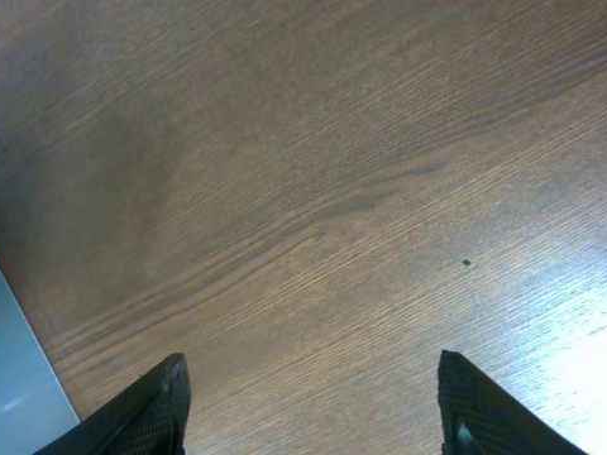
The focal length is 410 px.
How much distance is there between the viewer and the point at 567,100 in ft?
0.940

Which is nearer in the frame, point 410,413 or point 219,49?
point 410,413

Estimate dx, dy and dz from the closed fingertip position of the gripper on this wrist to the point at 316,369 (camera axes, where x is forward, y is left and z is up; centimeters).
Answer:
(20.6, -1.0, -7.0)

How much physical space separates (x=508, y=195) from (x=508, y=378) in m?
0.128

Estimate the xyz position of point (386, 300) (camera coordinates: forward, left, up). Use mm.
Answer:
(297, -60, -53)

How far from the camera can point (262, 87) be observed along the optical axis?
317 millimetres

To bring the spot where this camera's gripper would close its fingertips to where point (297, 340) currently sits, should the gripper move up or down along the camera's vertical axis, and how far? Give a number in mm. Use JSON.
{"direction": "down", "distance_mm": 49}

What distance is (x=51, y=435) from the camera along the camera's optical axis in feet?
1.069

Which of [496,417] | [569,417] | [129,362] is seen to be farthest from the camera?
[129,362]

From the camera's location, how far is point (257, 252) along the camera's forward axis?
1.020 feet

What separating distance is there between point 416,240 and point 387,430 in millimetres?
137

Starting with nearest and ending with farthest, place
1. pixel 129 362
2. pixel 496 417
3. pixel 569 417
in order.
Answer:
pixel 496 417 → pixel 569 417 → pixel 129 362

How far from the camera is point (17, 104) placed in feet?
1.133

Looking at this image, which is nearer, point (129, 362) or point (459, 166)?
point (459, 166)

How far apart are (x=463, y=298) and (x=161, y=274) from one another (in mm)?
227

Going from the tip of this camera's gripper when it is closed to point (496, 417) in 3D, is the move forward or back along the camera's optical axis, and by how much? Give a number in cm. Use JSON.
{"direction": "back", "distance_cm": 2.9}

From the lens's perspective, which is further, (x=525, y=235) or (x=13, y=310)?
(x=13, y=310)

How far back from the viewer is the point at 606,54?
28.4 cm

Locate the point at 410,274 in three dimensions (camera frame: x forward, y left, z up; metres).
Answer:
(0.295, -0.077, -0.034)

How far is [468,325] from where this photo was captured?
0.289 metres

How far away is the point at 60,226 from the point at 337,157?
231 mm

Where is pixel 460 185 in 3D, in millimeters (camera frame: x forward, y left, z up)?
(294, -113, 30)

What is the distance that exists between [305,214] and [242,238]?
52mm

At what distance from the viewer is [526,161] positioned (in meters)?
0.288

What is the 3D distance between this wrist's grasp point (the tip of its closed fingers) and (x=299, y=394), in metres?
0.225

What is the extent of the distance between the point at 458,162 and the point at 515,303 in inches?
4.22

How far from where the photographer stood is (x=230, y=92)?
32.0 cm
